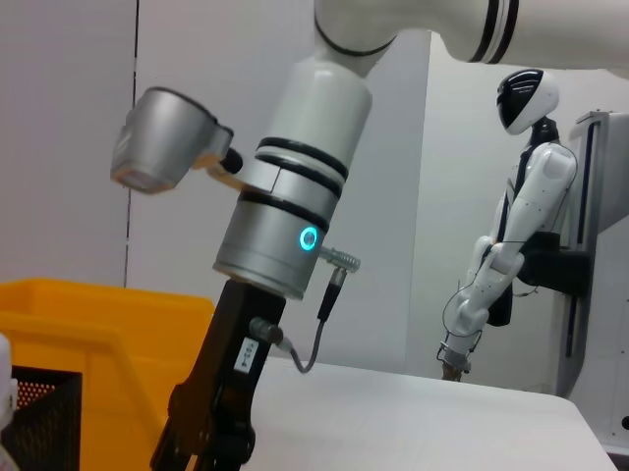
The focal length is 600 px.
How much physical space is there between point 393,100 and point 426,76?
0.166ft

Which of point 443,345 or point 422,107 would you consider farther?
point 443,345

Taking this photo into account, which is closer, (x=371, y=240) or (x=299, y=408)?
(x=299, y=408)

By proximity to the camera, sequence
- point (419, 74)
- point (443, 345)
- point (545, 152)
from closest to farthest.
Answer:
1. point (419, 74)
2. point (545, 152)
3. point (443, 345)

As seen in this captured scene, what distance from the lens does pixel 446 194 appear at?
260.2 cm

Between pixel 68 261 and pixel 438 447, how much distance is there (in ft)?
1.815

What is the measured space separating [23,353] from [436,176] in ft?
7.670

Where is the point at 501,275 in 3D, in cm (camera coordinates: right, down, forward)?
(59.6, 11.4, 185.1)

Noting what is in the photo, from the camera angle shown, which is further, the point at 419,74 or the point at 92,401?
the point at 419,74

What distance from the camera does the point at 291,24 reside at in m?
0.806

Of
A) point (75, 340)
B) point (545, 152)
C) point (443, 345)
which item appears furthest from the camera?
point (443, 345)

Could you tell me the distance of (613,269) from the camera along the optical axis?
6.187ft

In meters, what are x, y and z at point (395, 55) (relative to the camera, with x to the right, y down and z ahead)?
(0.114, -0.239, 0.782)

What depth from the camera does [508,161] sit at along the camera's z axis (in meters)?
2.542

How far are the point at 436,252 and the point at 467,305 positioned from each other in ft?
2.344

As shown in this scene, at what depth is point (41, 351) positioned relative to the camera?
16.57 inches

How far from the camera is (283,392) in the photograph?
664 millimetres

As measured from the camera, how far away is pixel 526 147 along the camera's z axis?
1995 mm

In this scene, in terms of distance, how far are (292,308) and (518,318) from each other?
2046mm

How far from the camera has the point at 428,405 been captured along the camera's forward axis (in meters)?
0.654

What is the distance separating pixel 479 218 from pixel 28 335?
2.354 metres

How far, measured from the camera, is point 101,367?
1.340 ft

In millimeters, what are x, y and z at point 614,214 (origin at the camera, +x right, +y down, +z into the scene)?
(961, -76, 1895)
